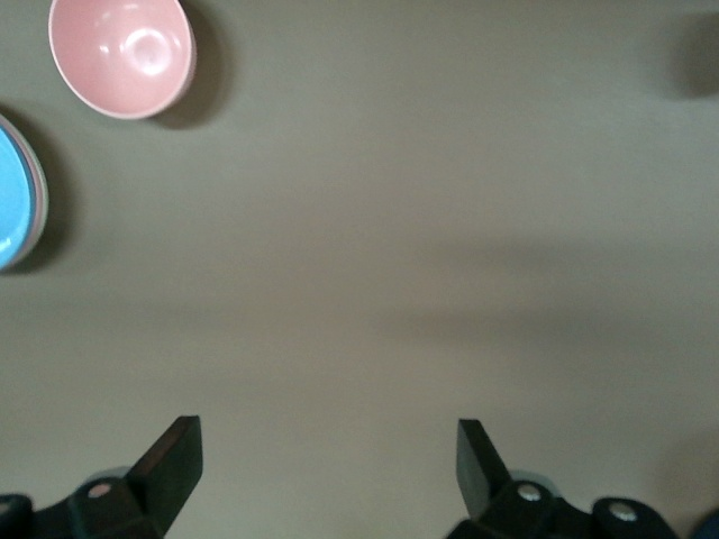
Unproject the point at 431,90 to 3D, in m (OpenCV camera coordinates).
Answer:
(0.072, -0.187, 0.447)

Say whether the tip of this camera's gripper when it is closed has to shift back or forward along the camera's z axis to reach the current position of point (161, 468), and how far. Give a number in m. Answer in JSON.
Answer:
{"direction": "back", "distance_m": 0.045}

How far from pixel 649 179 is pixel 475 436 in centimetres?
44.8

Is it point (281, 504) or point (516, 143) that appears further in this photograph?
point (281, 504)

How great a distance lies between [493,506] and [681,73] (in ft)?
1.658

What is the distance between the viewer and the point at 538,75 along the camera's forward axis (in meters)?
0.438

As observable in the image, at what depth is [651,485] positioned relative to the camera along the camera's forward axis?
21.45 inches

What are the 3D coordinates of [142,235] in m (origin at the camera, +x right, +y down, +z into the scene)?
(-0.255, -0.042, 0.501)

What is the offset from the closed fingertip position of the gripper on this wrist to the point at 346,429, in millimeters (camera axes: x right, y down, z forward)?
(-9, 140, 385)

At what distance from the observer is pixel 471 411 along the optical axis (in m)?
0.533

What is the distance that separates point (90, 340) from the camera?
538mm

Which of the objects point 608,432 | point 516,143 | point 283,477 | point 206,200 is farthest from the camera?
point 283,477

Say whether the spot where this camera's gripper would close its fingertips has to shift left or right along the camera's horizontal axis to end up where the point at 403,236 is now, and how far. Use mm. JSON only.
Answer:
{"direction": "right", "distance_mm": 57}

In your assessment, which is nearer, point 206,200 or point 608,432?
point 206,200

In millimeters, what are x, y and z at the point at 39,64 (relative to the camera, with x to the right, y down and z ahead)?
(-347, -222, 463)

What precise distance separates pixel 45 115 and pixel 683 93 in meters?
0.676

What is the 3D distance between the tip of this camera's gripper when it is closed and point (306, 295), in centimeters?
34.7

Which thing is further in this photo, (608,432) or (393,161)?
(608,432)

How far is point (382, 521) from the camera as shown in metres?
0.581

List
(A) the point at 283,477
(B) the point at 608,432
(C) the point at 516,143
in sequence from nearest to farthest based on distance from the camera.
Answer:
(C) the point at 516,143 < (B) the point at 608,432 < (A) the point at 283,477

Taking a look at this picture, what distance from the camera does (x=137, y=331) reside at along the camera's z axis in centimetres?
53.2

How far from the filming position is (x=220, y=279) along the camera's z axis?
1.664 feet

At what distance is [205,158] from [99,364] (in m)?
0.299

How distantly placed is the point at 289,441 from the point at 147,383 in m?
0.195

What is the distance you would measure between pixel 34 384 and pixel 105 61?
41.4 cm

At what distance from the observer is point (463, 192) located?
1.540 ft

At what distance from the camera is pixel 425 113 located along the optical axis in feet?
1.484
